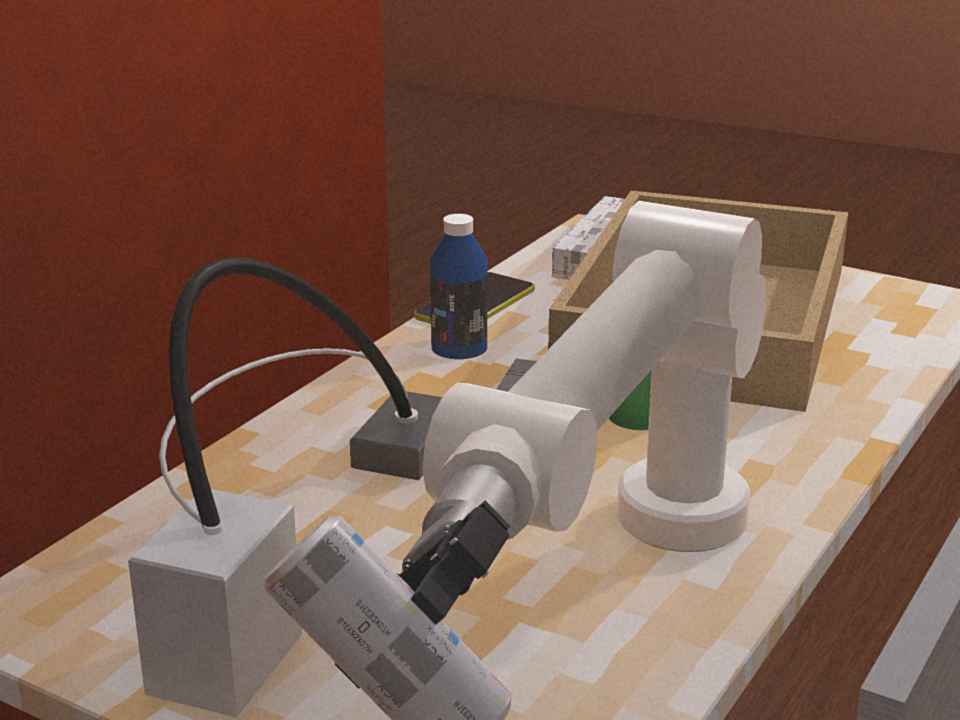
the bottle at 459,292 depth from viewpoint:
1.49m
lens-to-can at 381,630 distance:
0.72m
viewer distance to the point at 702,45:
5.01m
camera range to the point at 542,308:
1.64m
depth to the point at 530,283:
1.69m
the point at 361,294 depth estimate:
2.10m
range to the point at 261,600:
1.01m
